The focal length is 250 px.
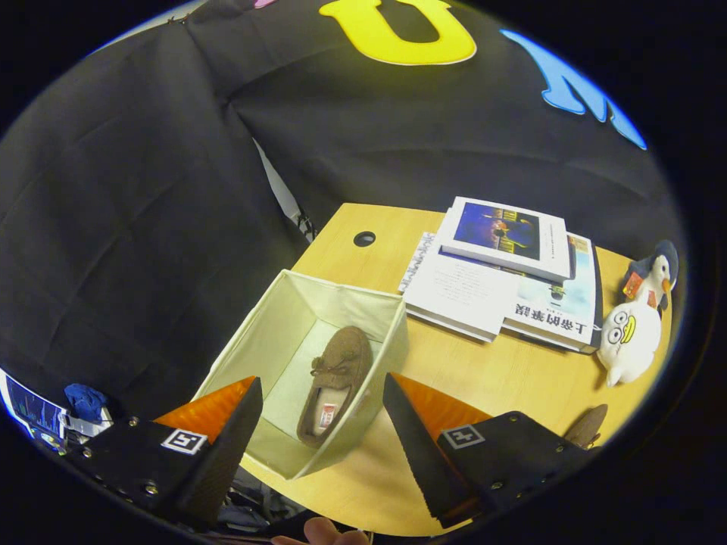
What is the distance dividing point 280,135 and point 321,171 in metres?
0.22

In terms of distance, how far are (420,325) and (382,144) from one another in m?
0.54

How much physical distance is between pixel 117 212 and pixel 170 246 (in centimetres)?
23.8

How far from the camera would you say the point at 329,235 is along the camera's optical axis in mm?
689

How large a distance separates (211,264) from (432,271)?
2.457ft

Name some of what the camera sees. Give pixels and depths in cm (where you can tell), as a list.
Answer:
- wooden worktop (482, 363): 34.9 cm
- open cream fabric storage box (285, 333): 39.2 cm
- penguin plush toy (640, 314)

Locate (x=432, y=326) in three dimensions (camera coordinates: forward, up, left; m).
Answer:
(0.420, -0.107, -0.125)

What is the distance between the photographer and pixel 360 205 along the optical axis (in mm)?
753

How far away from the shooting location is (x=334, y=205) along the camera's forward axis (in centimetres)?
88.4

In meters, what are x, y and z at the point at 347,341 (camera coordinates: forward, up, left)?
(0.366, -0.121, 0.023)

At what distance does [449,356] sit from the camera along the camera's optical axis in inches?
14.75

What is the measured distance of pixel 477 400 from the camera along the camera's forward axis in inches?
12.22

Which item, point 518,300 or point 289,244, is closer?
point 518,300

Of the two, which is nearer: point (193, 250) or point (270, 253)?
point (193, 250)

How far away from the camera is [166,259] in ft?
2.03

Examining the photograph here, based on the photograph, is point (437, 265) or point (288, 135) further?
point (288, 135)

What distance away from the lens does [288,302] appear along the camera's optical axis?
38.3cm

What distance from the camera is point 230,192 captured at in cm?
76.1
